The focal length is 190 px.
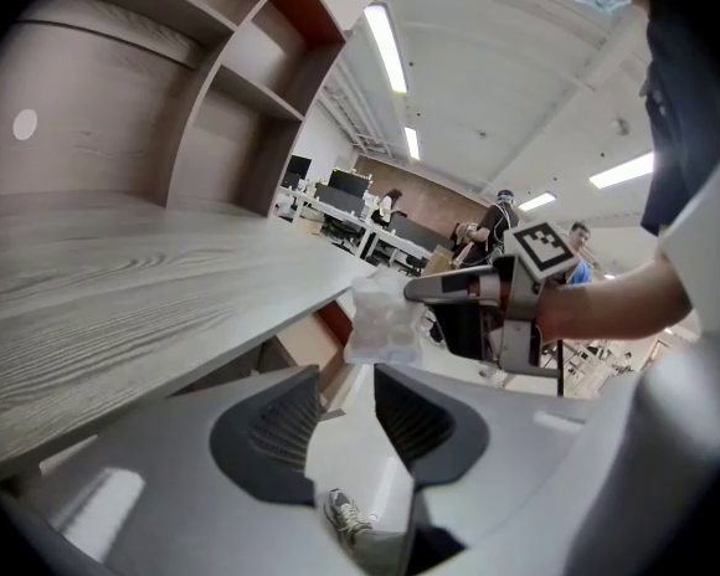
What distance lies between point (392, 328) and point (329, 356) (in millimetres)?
178

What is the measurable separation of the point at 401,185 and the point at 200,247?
524.6cm

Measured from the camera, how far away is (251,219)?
1.216 feet

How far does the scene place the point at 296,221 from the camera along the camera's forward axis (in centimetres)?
282.5

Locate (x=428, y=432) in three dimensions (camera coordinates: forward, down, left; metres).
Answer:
(0.071, 0.065, -0.031)

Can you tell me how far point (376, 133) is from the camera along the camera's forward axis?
360.3 cm

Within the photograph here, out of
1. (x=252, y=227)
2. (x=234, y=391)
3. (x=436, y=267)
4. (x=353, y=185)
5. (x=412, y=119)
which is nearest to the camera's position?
(x=234, y=391)

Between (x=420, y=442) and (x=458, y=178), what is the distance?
18.057 feet

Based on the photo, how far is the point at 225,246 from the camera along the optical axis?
20.7cm

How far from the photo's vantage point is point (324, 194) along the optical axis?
8.226 ft

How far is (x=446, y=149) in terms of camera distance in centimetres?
319.7

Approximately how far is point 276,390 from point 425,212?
512.4 cm

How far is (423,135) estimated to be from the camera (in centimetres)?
307.9

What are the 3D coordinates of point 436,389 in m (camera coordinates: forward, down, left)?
(0.078, 0.047, -0.035)

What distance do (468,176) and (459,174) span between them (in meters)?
0.228

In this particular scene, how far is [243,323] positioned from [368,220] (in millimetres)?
2463

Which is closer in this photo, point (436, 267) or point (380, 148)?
point (436, 267)

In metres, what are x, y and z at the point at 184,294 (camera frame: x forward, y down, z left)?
(0.111, 0.007, 0.137)

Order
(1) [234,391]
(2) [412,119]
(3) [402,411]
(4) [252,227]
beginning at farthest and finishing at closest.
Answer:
(2) [412,119], (4) [252,227], (3) [402,411], (1) [234,391]

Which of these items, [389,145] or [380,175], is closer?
[389,145]

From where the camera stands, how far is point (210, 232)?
21.9 cm

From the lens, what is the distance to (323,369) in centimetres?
31.0

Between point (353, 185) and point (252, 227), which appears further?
point (353, 185)
